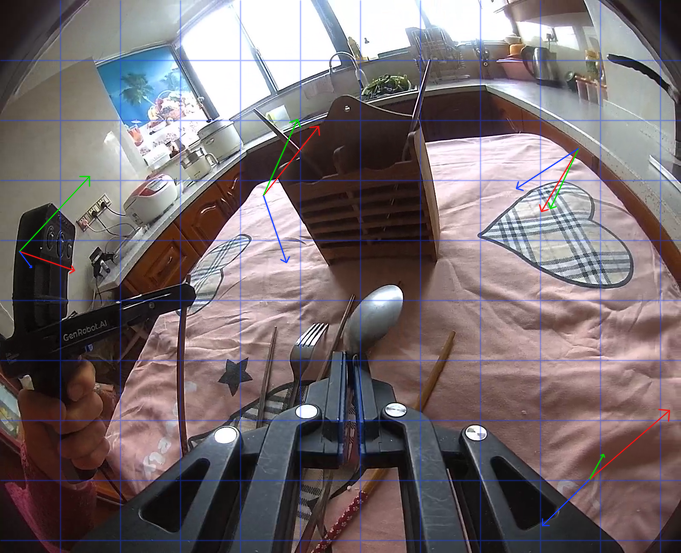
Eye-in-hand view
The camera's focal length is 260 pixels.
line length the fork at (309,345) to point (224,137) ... 1.792m
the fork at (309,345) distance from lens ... 0.258m
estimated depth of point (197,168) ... 1.333m
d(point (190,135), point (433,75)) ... 1.966m
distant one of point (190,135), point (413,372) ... point (190,135)
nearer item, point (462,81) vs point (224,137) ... point (462,81)
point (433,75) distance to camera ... 1.124m
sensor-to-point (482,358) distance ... 0.183m
